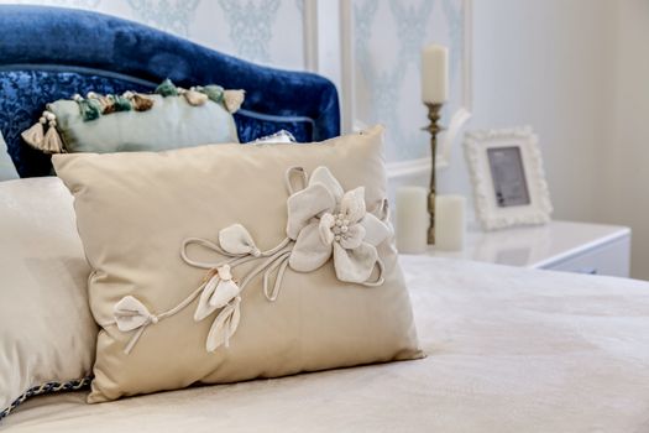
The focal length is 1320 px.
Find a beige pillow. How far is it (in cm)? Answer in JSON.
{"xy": [251, 234], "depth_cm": 203.2}
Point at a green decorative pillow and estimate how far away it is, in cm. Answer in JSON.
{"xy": [139, 121], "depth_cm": 241.9}
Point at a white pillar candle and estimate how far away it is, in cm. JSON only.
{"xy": [412, 219], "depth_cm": 300.9}
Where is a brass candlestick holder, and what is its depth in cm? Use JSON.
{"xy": [433, 157], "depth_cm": 311.4}
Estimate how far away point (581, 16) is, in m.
3.97
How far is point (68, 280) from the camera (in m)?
2.00
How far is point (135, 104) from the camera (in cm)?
243.6
